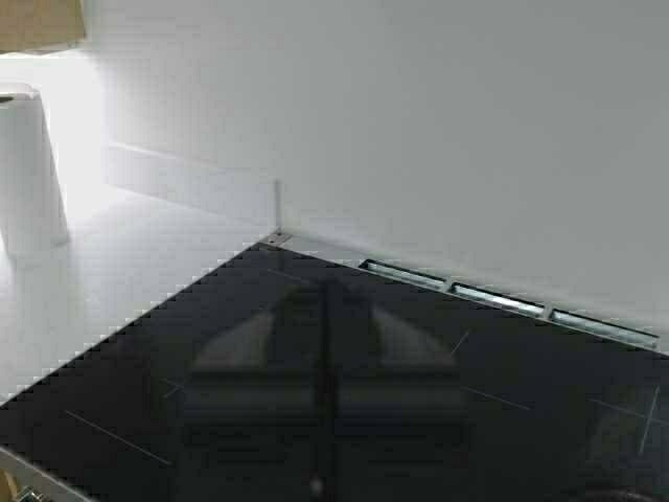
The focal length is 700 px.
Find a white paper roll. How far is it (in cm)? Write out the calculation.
Position in the image: (26, 173)
Opposite edges: (32, 89), (32, 251)
Span in the image = 251 - 89 = 162 px
Real span ≈ 23.4 cm
Distance = focal length · real span / span in the image = 700 · 23.4 / 162 = 101.1 cm
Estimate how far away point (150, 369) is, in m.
0.801
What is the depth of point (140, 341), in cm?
84.8
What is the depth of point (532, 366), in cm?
80.8
